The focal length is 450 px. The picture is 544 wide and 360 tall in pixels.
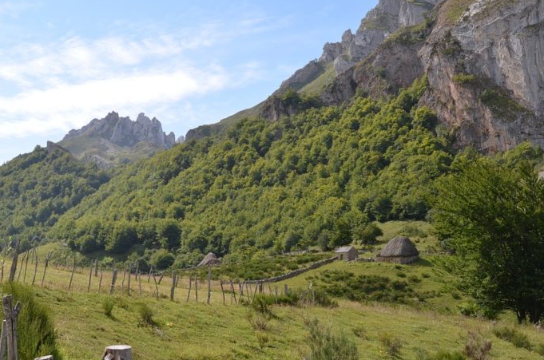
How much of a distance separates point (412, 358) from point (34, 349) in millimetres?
12869

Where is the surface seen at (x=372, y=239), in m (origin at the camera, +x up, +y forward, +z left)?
(-10.03, 74.18, -17.01)

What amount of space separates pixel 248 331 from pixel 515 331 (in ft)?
41.2

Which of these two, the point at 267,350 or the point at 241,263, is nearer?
the point at 267,350

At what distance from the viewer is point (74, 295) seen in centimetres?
1866

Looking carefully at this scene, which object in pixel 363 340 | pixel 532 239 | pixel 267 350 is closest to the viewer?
pixel 267 350

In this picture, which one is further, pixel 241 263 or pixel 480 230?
pixel 241 263

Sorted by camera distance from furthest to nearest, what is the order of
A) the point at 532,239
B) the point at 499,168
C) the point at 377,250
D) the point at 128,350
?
1. the point at 377,250
2. the point at 499,168
3. the point at 532,239
4. the point at 128,350

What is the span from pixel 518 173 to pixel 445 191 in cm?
493

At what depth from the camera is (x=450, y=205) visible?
2871 centimetres

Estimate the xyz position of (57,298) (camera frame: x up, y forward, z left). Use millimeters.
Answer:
(-4568, 17247, 8138)

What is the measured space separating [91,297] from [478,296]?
22441 millimetres

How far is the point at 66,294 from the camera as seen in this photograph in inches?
740

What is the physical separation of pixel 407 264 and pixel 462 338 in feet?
111

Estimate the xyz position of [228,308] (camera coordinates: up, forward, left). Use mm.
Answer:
(-6323, 21751, 2084)

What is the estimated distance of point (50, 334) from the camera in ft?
28.7

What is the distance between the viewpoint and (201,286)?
1576 inches

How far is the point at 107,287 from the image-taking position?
26.7 meters

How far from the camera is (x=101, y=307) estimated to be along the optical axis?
1699cm

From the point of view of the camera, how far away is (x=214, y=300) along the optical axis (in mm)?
26157

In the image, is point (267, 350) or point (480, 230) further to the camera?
point (480, 230)

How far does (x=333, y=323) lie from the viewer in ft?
64.7

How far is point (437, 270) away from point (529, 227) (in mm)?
9772
